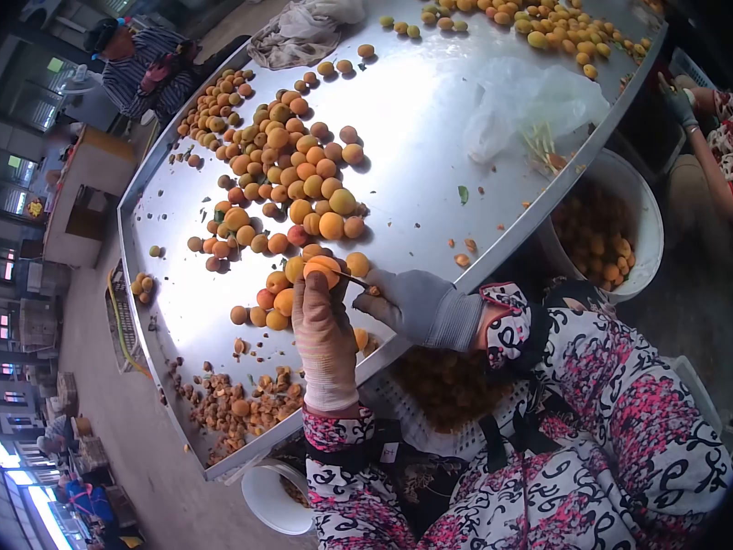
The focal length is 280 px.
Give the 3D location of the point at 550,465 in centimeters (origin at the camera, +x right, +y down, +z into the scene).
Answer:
(20.7, 20.6, 20.6)

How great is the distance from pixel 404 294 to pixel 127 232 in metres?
1.074

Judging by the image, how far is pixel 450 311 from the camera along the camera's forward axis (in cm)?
24.9

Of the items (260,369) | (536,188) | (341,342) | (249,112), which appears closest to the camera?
(341,342)

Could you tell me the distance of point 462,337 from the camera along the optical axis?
0.246 m

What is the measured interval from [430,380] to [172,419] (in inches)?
26.23

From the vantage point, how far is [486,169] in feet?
1.337

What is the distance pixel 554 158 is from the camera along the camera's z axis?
35.8 centimetres

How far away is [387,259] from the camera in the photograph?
44.8 cm

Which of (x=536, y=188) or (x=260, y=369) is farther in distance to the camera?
(x=260, y=369)

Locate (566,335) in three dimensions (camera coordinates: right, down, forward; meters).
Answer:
(0.191, 0.055, 0.213)

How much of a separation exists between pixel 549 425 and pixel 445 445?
355 millimetres

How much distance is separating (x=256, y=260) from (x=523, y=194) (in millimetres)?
502

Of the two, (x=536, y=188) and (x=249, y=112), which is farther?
(x=249, y=112)

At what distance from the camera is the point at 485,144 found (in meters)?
0.401

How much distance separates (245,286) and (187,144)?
0.617m

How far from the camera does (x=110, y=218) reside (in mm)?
1897

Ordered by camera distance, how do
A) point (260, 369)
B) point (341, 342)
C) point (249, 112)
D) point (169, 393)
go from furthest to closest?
point (249, 112), point (169, 393), point (260, 369), point (341, 342)

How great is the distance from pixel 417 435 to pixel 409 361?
0.201 m

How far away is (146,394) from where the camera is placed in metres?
1.220

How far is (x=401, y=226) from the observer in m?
0.446

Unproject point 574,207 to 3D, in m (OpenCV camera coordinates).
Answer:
(0.474, -0.155, 0.498)

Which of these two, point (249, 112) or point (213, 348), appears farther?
point (249, 112)
